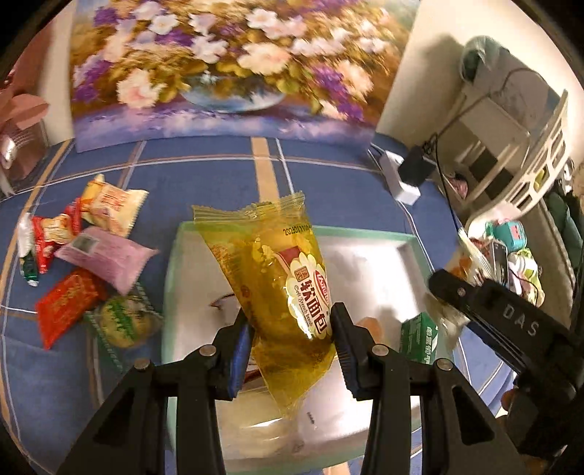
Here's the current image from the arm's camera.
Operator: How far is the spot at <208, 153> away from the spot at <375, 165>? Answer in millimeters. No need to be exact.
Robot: approximately 315mm
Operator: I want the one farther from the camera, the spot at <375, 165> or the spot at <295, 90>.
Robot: the spot at <375, 165>
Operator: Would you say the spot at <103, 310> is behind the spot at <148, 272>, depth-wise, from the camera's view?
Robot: no
